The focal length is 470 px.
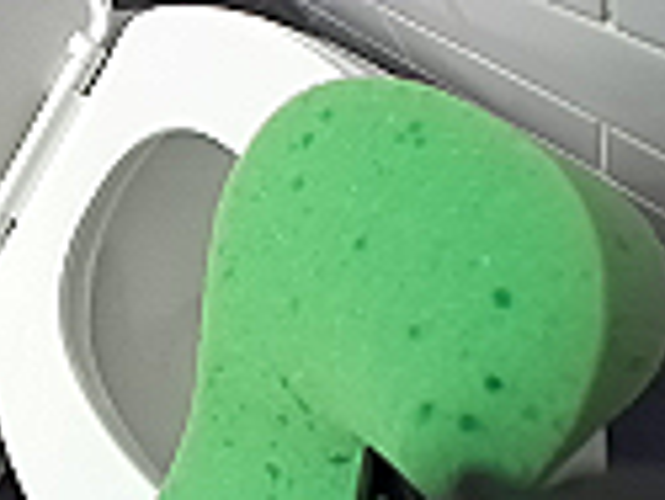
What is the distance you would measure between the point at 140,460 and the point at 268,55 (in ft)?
0.930

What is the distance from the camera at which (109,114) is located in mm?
374

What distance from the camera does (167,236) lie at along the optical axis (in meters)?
0.499

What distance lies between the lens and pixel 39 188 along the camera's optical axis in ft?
1.282

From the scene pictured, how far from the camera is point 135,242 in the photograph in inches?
18.59

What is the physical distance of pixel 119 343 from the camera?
44.4 cm

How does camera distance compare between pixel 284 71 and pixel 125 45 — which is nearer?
pixel 284 71

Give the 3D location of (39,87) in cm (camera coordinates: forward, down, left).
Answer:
(38.5, -13.6, 24.5)

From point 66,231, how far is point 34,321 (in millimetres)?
77

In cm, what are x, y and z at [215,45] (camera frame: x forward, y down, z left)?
(32.9, -14.5, 8.3)

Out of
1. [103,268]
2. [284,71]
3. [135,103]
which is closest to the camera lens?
[284,71]

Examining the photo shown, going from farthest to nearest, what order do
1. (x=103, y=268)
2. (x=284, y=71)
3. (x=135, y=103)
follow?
1. (x=103, y=268)
2. (x=135, y=103)
3. (x=284, y=71)

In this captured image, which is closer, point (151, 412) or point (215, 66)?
point (215, 66)

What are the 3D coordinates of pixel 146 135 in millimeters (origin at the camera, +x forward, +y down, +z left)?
(355, -88, 143)

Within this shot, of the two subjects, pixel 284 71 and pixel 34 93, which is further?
pixel 34 93

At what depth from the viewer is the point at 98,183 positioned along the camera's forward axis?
373 mm

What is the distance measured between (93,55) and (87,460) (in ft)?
1.023

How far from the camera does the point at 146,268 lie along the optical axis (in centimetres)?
48.7

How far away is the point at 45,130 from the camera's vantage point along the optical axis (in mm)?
383

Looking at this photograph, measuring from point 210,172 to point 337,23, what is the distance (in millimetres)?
192

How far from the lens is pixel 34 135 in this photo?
1.258 ft

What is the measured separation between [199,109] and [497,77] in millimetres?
202

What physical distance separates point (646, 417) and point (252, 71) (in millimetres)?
553
